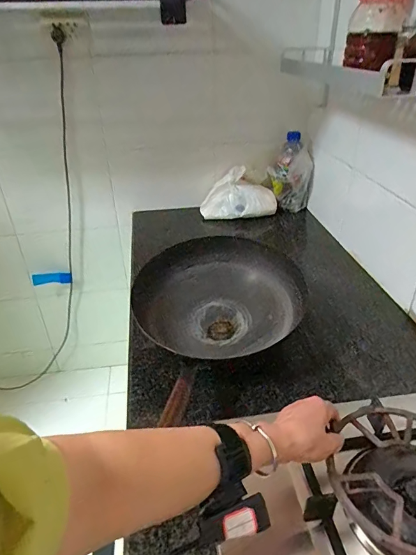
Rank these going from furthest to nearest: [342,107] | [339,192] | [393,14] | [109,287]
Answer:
[109,287], [339,192], [342,107], [393,14]

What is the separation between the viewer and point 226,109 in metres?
1.342

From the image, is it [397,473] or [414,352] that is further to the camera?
[414,352]

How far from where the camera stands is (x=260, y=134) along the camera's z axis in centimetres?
144.5

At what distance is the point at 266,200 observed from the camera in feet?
3.822

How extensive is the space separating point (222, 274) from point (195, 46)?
2.227 ft

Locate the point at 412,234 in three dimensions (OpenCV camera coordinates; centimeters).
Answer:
(54.5, -11.5, 104.2)

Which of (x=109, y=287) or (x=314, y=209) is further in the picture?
(x=109, y=287)

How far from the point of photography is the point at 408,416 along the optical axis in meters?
0.499

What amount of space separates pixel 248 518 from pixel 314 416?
0.129 meters

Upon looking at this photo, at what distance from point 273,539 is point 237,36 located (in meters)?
1.157

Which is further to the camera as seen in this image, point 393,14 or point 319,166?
point 319,166

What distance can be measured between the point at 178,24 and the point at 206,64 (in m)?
0.197

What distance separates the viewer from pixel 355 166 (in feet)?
3.399

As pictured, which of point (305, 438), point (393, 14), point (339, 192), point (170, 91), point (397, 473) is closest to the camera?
point (305, 438)

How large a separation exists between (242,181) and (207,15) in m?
0.429

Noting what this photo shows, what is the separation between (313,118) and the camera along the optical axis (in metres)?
1.085

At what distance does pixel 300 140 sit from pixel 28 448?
3.486ft

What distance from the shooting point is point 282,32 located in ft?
3.664

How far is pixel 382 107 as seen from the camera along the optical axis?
2.772 ft

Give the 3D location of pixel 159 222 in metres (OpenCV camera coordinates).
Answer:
(-0.147, -0.167, 1.193)

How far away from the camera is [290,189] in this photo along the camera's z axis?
116.1cm

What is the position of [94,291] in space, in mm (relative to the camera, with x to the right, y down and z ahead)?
(-422, 53, 1447)
